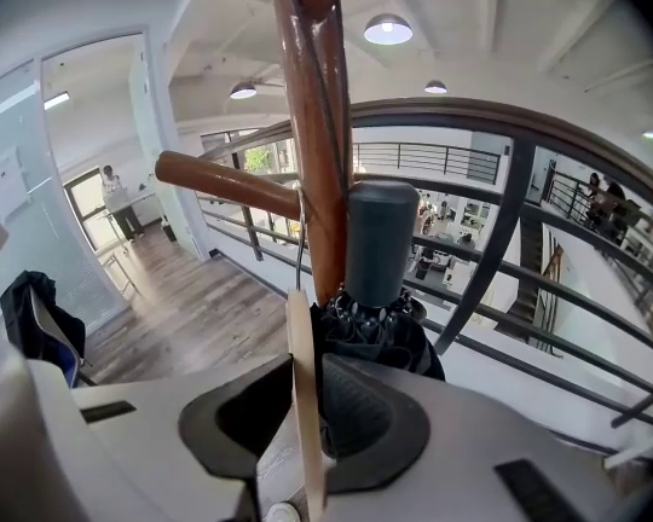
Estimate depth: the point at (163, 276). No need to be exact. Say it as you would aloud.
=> five feet
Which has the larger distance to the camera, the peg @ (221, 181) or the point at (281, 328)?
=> the point at (281, 328)
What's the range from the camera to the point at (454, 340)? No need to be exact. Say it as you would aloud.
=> two feet
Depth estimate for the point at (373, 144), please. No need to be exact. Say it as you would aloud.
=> eighteen feet
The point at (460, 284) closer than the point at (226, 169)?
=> no
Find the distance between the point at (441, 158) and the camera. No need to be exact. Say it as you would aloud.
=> fifteen feet
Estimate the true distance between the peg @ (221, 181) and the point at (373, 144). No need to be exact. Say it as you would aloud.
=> twenty-two feet
